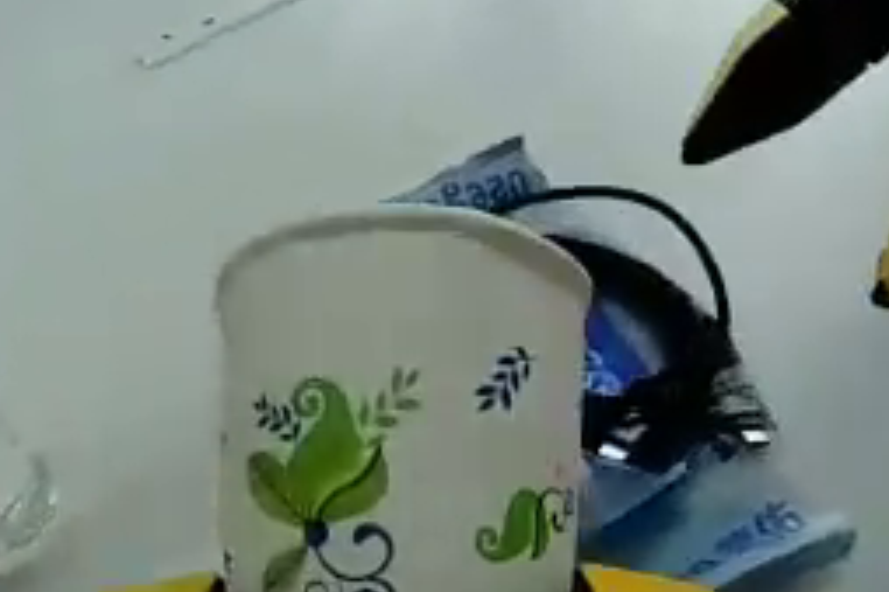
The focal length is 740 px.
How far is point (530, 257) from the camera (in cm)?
10.9
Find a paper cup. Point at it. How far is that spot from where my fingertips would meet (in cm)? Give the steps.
Where the fingertips would meet: at (385, 541), depth ≈ 12.4 cm
Paper cup: at (397, 523), depth ≈ 9.1 cm
Ahead = object depth - fingertip depth = 9.1 - 12.4 = -3.3 cm
Right of the fingertips ≈ 0.2 cm
Down from the fingertips ≈ -1.6 cm
Total distance = √(ahead² + right² + down²) = √((-3.3)² + 0.2² + (-1.6)²) = 3.7 cm
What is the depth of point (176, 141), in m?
0.417
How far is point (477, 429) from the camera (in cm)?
9.6
